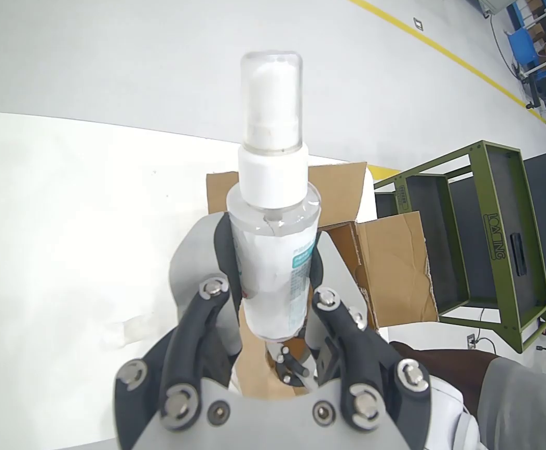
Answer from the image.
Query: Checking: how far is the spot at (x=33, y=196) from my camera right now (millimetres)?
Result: 423 millimetres.
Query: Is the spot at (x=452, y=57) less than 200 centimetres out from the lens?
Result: No.
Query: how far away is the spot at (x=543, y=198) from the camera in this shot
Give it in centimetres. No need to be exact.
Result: 102 centimetres.
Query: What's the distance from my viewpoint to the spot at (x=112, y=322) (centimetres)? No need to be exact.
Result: 44 centimetres.
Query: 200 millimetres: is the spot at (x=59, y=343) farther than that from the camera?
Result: Yes.
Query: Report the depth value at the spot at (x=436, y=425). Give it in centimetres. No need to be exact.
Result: 26 centimetres.
